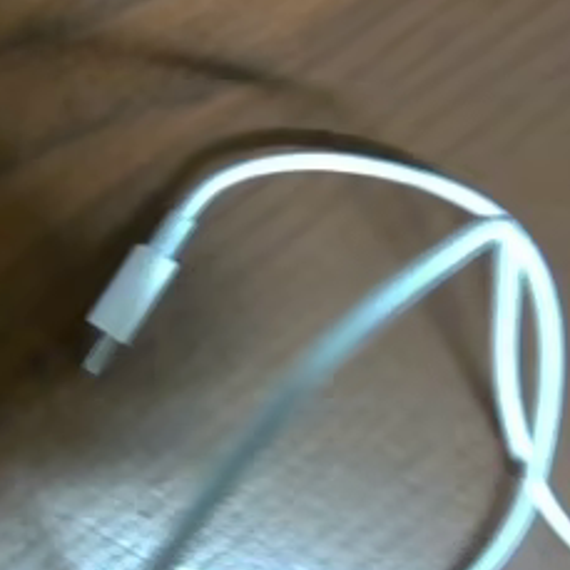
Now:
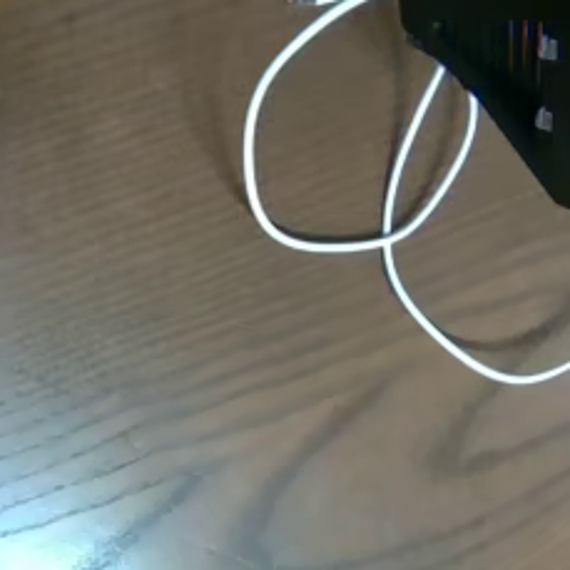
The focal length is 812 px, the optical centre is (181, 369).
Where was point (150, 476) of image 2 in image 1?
out of view
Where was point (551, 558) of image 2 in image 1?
out of view
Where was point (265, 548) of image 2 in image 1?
out of view
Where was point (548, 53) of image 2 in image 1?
out of view
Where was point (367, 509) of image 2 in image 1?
out of view
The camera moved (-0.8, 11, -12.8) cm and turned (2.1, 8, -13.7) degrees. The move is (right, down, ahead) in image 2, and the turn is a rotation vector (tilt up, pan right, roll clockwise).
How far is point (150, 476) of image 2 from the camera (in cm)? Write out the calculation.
Same point in image 1: out of view, so can't triangulate
Estimated depth: about 29.6 cm
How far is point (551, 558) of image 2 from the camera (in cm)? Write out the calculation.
Same point in image 1: out of view, so can't triangulate
Estimated depth: about 36.9 cm
